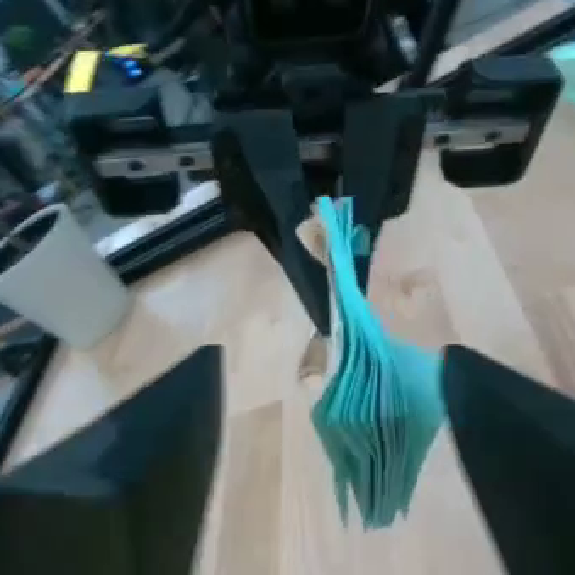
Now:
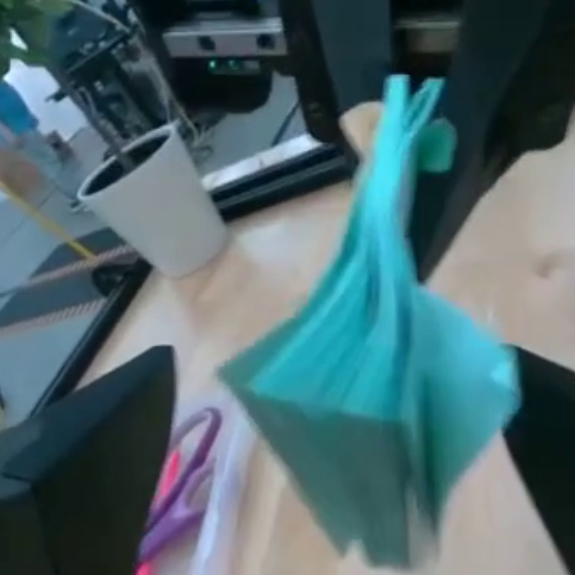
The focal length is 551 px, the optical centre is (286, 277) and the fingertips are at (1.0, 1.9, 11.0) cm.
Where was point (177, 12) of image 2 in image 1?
[103, 141]
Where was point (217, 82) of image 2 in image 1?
[135, 188]
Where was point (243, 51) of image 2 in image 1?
[167, 169]
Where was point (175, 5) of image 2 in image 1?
[102, 137]
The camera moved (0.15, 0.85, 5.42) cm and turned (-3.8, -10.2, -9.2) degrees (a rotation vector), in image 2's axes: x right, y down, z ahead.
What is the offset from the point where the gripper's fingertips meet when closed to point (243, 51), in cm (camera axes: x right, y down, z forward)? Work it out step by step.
Same point in image 1: (167, 169)
Lens distortion: small
Corrected for the turn = (167, 169) rotated by (3.8, 10.2, 9.2) degrees = (287, 123)
Disparity in y = 123 - 51 = 72 px
Pixels from centre = 123 - 277 = -154 px
Depth = (focal length * move down - pixels from centre * move ahead) / disparity = (551 * 0.85 - (-154) * 5.42) / 72 = (468.35 - (-834.68)) / 72 = 1303.03 / 72 = 18.1 cm
Right of the camera = (x - centre x) * depth / focal length = (243 - 286) * 18.1 / 551 = -1.4 cm
Down from the camera = (y - centre y) * depth / focal length = (51 - 277) * 18.1 / 551 = -7.4 cm
From the fingertips = (right, down, depth) - fingertips = (-1.4, -7.4, 18.1) - (1.0, 1.9, 11.0) = (-2.4, -9.3, 7.1) cm
Between the fingers? no
